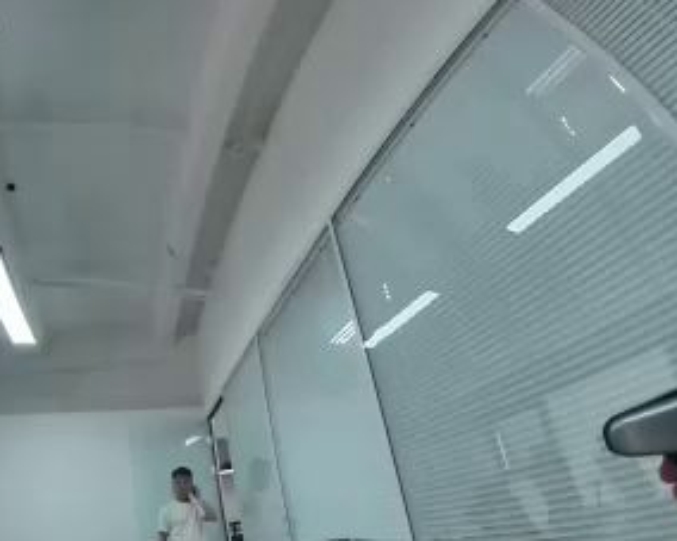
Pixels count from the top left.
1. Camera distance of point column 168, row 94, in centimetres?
198.6 cm.
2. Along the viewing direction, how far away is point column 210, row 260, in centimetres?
317.4 cm.
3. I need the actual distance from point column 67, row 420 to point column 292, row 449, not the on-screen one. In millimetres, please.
2680 mm.
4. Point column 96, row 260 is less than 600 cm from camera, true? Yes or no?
Yes.
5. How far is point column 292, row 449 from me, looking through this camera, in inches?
66.3 in.
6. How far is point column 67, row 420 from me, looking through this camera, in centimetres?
281.9 cm.
